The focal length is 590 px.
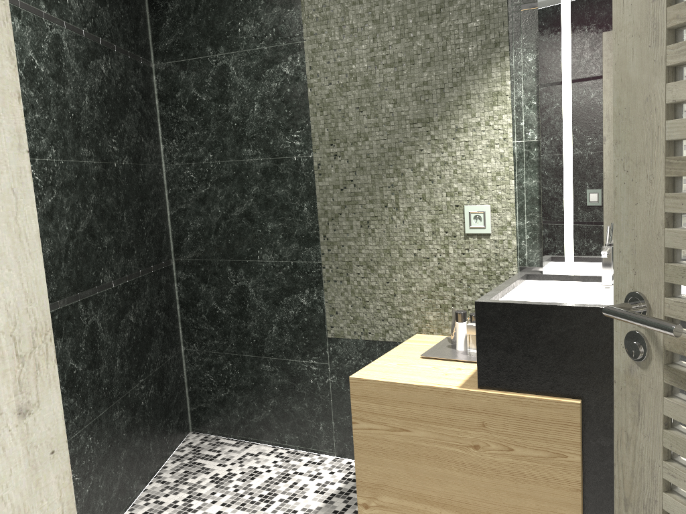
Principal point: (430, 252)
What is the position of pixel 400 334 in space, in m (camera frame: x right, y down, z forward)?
(-0.15, 0.41, 2.92)

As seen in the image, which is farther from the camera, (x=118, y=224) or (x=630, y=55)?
(x=118, y=224)

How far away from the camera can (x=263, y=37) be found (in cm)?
300

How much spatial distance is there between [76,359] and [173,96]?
1595 mm

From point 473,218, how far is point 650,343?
1582 millimetres

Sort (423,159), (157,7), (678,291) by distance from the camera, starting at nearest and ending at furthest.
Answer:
(678,291), (423,159), (157,7)

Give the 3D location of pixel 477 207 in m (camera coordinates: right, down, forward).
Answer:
(0.21, -0.21, 2.66)

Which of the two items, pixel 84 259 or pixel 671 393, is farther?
pixel 84 259

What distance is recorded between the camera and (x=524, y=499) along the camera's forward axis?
6.82 feet

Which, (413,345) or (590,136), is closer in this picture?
(590,136)

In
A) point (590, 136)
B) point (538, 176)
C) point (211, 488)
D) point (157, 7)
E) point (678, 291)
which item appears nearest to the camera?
point (678, 291)

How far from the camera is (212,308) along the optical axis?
339 cm

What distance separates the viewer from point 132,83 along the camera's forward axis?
304cm

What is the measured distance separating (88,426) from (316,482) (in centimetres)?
108

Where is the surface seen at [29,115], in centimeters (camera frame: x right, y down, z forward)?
(-148, -51, 217)

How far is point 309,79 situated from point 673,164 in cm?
226

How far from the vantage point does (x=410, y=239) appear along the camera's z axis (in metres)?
2.83

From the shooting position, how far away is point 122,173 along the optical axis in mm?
2885

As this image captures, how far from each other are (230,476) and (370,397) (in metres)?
1.25

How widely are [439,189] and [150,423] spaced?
6.36 ft

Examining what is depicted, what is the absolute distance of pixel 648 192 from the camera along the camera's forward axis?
1.12 meters

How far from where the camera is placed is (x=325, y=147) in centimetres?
294

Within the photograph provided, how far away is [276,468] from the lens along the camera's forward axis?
3.09 m
